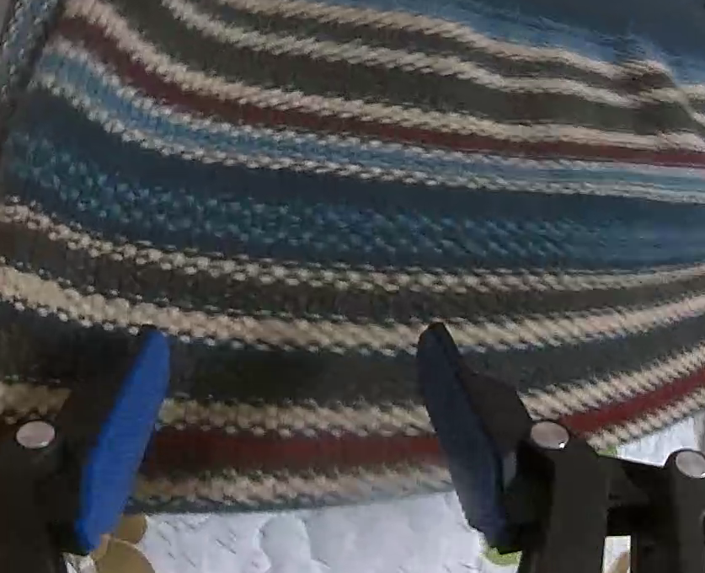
Query: Not the pixel distance, the real one: how far is the spot at pixel (231,404) from the spot at pixel (168,91)?
Result: 9.9 centimetres
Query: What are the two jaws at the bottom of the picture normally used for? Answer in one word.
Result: Gripping
Query: Between the spot at pixel (231,404) and the striped knit sweater seen at (374,161), which is nearer the lens?
Result: the spot at pixel (231,404)
Query: what depth is the spot at pixel (58,123) at
Result: 12.6 centimetres
Query: how far is the spot at pixel (657,245) from the striped knit sweater seen at (374,161) in real life
Result: 13.5 centimetres
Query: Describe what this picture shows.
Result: A gripper with two blue-padded jaws is held over a striped knit fabric in blue, cream, dark grey and red, which lies on a white quilted surface with some printed shapes.
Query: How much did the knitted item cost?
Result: The photo doesn't show what it cost, so I can't tell.
